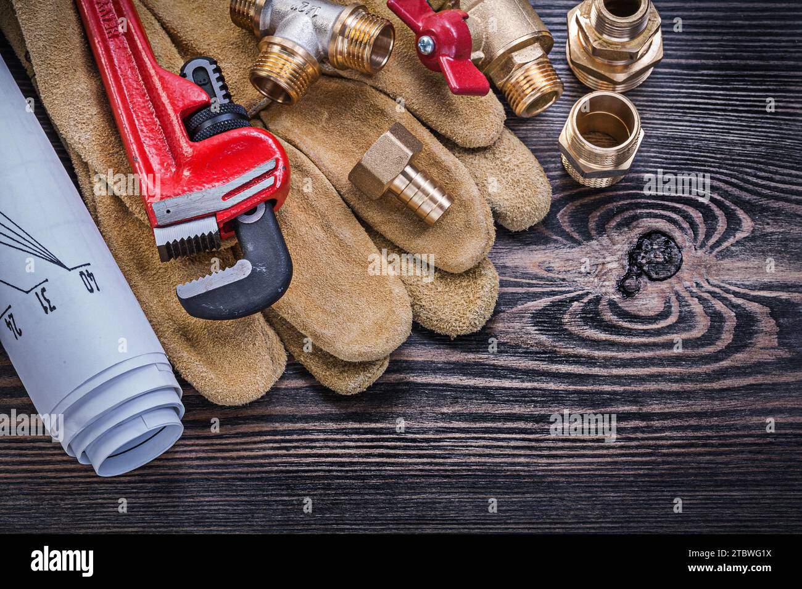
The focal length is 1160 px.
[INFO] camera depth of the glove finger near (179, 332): 40.9 cm
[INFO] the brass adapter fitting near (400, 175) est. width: 2.5 cm
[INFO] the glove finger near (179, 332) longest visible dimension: 10.9 cm
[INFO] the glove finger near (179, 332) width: 3.7 cm
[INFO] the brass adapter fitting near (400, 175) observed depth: 40.2 cm
